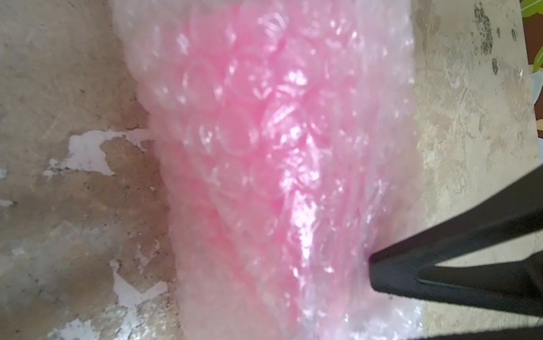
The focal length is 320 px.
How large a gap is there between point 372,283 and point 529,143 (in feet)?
1.599

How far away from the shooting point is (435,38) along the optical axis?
0.298m

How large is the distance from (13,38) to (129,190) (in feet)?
0.201

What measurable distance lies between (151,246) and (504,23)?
498 millimetres

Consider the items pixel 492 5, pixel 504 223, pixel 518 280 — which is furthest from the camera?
pixel 492 5

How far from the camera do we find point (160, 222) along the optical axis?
143mm

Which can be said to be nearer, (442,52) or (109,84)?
(109,84)

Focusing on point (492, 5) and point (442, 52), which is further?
point (492, 5)

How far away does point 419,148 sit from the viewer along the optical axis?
0.873 feet

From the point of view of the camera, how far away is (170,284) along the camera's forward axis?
14.3 centimetres

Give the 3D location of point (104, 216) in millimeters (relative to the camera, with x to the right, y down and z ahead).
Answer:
(-65, 17, 132)

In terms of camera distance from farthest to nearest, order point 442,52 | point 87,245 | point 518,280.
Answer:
point 442,52 → point 87,245 → point 518,280

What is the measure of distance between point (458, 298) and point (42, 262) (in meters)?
0.146

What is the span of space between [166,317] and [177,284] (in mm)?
13

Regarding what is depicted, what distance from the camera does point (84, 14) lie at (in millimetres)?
135

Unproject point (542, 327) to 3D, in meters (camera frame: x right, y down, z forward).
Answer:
(0.057, 0.031, 0.062)

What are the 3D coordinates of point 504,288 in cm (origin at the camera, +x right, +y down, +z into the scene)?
(7.9, 3.8, 10.1)

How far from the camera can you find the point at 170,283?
14.3cm

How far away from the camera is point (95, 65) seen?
0.443ft

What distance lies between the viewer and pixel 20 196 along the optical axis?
119 mm

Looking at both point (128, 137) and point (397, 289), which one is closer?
point (397, 289)

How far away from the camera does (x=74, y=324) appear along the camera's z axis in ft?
0.403
